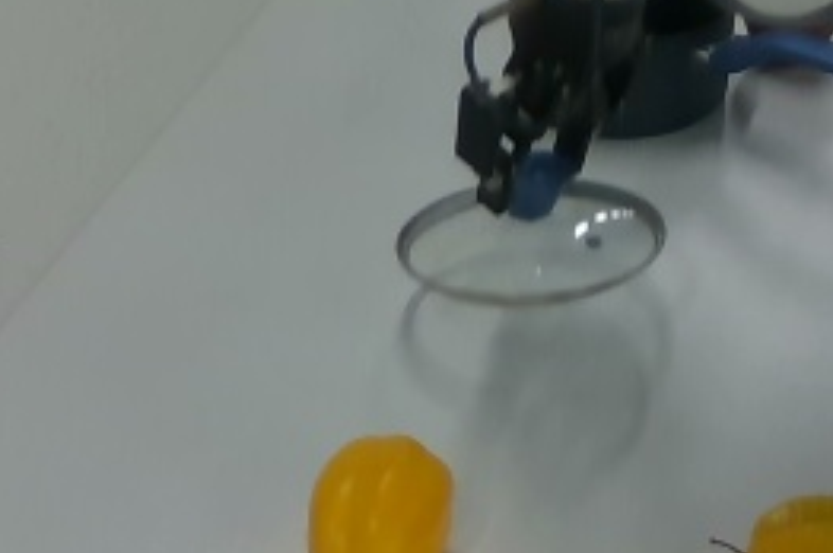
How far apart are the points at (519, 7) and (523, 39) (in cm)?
1.8
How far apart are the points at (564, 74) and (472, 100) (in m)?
0.06
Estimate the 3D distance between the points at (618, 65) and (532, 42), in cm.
10.6
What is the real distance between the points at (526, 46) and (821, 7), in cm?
20.7
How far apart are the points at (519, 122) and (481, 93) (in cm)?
4.8
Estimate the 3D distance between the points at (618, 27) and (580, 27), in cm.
2.3
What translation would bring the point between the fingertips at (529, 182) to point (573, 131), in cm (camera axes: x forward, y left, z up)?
-0.7, -2.7, 3.1
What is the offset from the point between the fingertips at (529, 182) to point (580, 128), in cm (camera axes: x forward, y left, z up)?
-1.3, -3.0, 3.2
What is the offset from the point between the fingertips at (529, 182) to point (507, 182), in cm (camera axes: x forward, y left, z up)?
-4.2, 1.8, -0.4
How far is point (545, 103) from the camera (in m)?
1.12
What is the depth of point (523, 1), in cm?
108.0
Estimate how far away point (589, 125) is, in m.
1.19
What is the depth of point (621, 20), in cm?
107.0
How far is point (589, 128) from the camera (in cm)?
118.8
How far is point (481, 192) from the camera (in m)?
1.18
